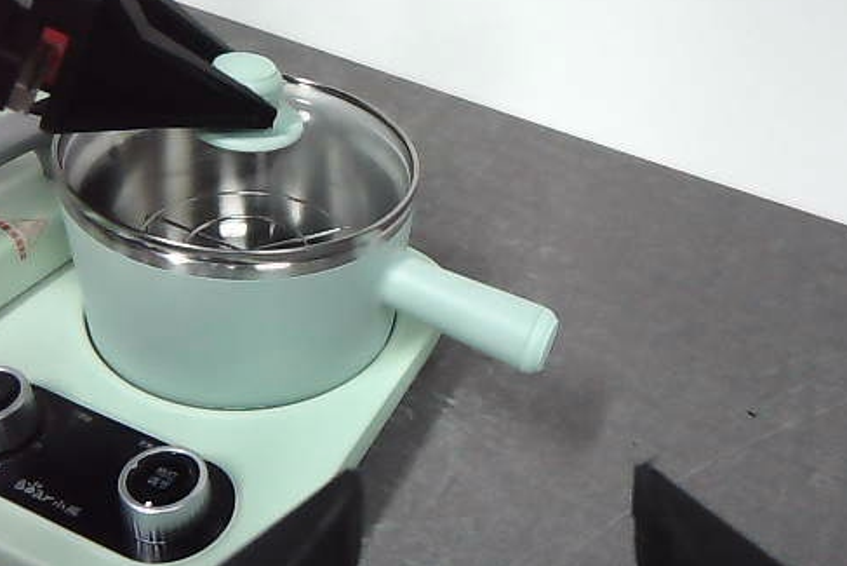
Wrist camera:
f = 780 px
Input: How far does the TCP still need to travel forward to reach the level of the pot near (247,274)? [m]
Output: 0.19 metres along the approach axis.
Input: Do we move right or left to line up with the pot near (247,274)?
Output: Confirmed: left.
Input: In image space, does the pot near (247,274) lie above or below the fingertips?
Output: The pot near (247,274) appears above the fingertips in the image.
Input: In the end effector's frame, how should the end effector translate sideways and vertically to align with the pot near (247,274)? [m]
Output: It's 0.10 metres to the left and 0.03 metres down.
